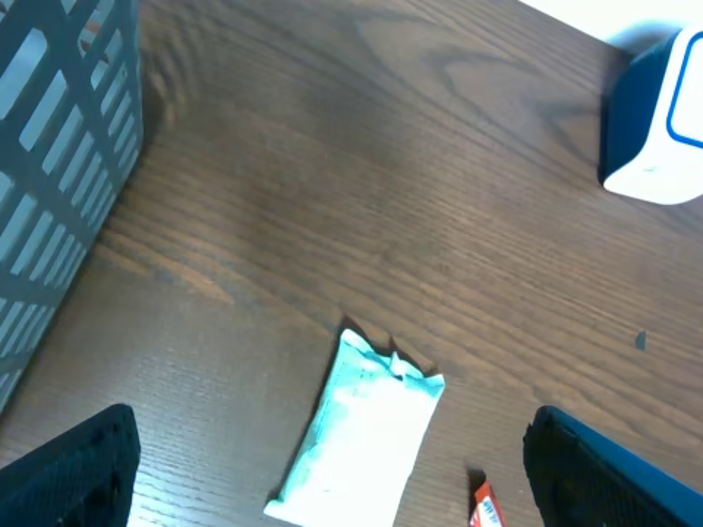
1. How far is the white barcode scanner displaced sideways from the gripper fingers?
right 27.5 centimeters
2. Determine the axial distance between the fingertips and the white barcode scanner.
31.7 centimeters
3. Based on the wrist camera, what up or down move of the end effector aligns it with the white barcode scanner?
up 2.8 centimeters
